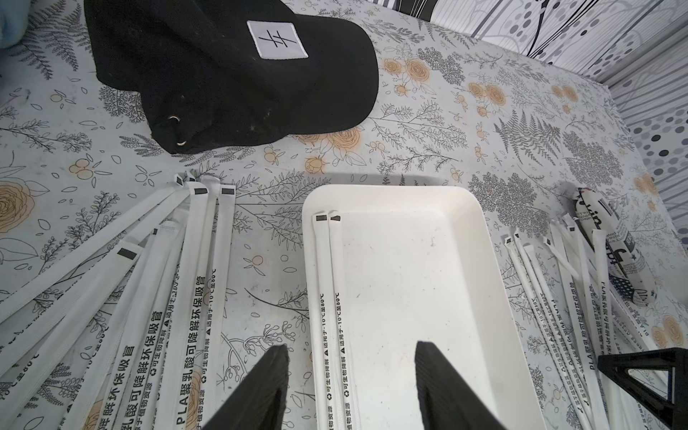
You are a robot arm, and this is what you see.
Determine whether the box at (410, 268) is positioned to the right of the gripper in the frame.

yes

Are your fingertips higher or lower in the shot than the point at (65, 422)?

higher

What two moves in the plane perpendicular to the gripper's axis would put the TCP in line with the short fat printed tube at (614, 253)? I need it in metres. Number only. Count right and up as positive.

(0.354, -0.097)

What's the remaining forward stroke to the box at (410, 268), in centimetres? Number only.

13.2

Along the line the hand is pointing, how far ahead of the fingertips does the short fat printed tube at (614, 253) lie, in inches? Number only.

8.0

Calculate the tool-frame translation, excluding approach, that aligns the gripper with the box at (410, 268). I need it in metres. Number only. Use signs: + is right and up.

(0.063, -0.065)

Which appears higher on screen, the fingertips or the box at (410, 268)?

the box at (410, 268)

